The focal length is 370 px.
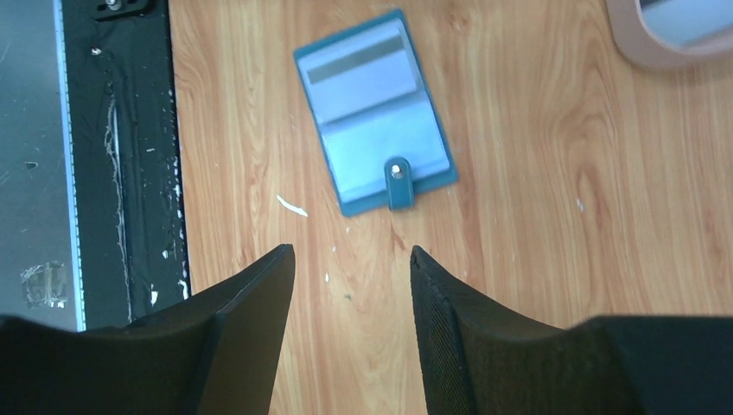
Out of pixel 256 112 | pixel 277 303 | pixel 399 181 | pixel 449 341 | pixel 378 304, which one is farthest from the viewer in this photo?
pixel 256 112

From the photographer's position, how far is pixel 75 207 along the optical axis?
379 mm

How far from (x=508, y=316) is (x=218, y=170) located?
0.328m

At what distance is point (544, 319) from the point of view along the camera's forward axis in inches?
11.75

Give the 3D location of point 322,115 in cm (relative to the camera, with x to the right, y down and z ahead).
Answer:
(-3.5, -7.9, 32.5)

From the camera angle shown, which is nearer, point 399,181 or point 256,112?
point 399,181

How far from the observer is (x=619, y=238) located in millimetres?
289

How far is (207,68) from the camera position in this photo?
35.8cm

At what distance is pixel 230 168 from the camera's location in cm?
35.2

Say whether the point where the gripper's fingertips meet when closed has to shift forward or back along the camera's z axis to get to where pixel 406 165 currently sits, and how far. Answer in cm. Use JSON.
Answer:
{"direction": "forward", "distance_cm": 14.4}

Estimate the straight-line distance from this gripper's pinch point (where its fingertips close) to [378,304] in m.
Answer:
0.188

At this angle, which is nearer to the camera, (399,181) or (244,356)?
(244,356)

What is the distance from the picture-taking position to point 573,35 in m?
0.298

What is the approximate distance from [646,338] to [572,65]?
0.327 meters

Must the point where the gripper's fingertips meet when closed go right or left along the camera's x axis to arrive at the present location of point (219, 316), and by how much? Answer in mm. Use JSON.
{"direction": "left", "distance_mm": 24}

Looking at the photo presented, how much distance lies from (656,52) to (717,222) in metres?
0.136

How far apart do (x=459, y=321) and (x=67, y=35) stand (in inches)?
19.43

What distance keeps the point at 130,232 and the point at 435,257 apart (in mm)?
298

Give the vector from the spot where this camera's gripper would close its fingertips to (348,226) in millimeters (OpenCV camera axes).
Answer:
(-7, 0, 180)

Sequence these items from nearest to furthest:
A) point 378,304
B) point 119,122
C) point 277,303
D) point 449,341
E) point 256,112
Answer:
point 449,341 → point 277,303 → point 378,304 → point 256,112 → point 119,122

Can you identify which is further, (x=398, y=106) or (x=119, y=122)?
(x=119, y=122)

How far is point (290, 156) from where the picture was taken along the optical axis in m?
0.341

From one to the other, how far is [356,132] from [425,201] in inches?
3.29

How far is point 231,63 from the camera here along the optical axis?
0.354 metres

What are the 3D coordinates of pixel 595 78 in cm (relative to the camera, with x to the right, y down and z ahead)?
(18.6, -10.2, 29.5)

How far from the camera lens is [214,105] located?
356mm

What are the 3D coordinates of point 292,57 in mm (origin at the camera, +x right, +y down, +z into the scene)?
(-65, -137, 343)
